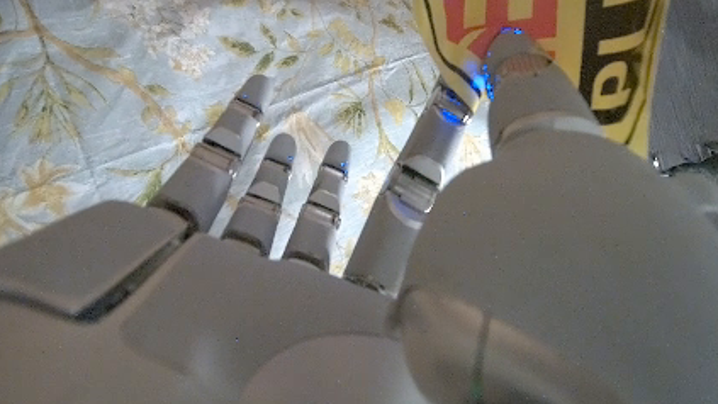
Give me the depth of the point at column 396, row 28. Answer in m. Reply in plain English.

Roughly 0.656 meters.

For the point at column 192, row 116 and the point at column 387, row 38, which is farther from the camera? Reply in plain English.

The point at column 387, row 38 is further away.

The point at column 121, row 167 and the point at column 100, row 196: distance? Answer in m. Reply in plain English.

It comes to 0.034 meters.

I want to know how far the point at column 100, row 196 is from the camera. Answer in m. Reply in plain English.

0.376 meters or so.

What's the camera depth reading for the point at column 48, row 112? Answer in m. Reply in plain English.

0.349 meters.

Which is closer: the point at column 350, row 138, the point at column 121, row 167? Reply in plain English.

That would be the point at column 121, row 167.

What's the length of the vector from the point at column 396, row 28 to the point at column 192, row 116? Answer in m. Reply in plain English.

Best guess: 0.393 meters.

